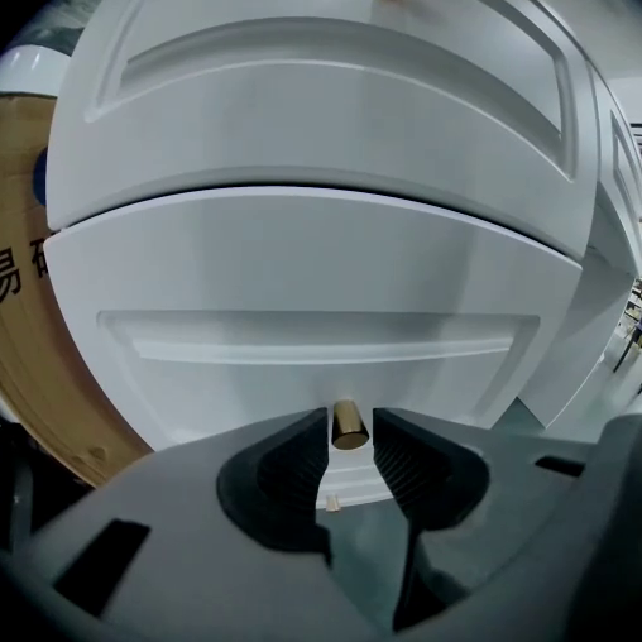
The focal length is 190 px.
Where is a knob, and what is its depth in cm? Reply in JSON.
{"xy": [350, 426], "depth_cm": 9.5}
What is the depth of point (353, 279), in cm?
7.4
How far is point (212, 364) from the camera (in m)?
0.08
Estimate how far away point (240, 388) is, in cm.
9.4
